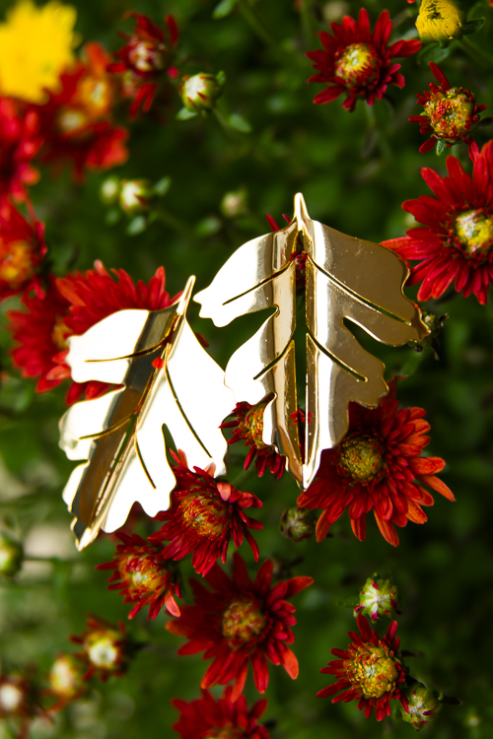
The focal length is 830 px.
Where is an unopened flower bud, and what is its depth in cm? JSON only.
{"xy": [105, 647], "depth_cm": 22.8}
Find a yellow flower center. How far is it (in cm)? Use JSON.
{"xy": [374, 670], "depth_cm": 18.5}
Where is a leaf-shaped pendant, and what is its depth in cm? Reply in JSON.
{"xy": [328, 336], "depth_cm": 18.0}
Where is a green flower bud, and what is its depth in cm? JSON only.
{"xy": [378, 599], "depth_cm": 19.1}
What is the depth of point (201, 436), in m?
0.185
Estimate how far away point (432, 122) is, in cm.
18.2
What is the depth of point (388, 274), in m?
0.179
